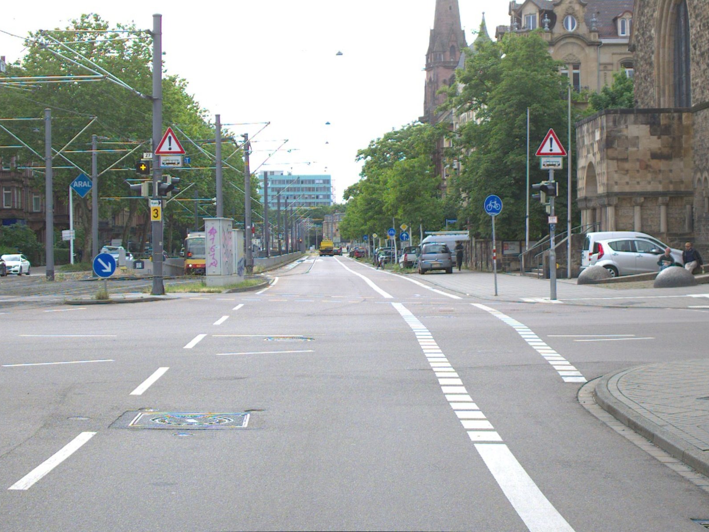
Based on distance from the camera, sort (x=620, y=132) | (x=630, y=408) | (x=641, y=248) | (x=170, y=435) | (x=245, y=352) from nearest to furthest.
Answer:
(x=170, y=435)
(x=630, y=408)
(x=245, y=352)
(x=641, y=248)
(x=620, y=132)

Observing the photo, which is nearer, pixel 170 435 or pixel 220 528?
pixel 220 528

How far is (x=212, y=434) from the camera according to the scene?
12608 millimetres

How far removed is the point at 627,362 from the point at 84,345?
25.3ft

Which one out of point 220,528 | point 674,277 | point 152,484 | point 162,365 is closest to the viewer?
point 220,528

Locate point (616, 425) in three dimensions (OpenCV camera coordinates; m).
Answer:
(2.32, 1.40, 13.51)

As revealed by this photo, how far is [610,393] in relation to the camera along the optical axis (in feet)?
49.7

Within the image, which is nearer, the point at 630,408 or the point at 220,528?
the point at 220,528

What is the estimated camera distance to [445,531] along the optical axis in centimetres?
867

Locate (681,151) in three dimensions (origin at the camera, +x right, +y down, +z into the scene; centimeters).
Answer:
(1341, -467, 6254)

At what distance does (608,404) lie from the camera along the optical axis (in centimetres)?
1483

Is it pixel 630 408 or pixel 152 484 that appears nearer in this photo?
pixel 152 484

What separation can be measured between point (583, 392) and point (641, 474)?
5196mm

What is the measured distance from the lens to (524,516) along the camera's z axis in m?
9.06

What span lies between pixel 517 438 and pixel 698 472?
1.89 meters

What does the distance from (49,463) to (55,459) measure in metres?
0.18

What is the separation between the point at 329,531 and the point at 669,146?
5600 cm

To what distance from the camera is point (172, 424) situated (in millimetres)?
13336

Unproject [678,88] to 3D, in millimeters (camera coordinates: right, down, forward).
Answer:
(14698, -7985, 69073)

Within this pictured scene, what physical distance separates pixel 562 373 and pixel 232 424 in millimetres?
5765

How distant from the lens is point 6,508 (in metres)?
8.99

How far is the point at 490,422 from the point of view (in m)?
13.5

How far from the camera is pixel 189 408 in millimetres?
14389
